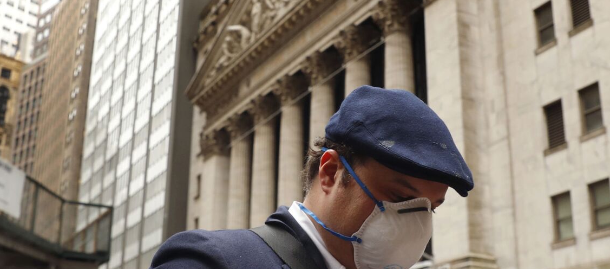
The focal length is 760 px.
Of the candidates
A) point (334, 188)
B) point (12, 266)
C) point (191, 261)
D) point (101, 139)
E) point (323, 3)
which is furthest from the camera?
point (101, 139)

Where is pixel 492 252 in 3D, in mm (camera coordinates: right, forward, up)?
(6868, 27201, -4303)

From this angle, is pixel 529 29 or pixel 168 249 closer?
pixel 168 249

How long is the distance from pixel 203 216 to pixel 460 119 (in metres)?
26.5

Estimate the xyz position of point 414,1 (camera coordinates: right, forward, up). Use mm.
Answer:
(5021, 34597, 6057)

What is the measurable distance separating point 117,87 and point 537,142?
5822 centimetres

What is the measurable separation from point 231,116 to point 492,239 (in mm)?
25129

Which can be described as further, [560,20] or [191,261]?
[560,20]

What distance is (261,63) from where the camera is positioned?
45980mm

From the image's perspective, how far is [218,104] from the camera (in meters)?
51.7

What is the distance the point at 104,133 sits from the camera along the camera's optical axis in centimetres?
7934

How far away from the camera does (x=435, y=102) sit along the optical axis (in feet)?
97.9

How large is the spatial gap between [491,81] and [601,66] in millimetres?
5168

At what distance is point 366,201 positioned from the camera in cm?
251

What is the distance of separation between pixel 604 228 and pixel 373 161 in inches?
912

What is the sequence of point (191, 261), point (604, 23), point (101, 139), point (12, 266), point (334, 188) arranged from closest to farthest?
1. point (191, 261)
2. point (334, 188)
3. point (12, 266)
4. point (604, 23)
5. point (101, 139)

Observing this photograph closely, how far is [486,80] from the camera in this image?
95.8ft

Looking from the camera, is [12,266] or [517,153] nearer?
[12,266]

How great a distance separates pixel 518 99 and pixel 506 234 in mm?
4982

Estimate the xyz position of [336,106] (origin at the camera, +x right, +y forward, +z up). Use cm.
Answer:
(170, 4071, 152)

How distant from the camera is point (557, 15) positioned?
2647 cm

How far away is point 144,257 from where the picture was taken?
6001cm

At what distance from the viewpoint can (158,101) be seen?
6375 cm
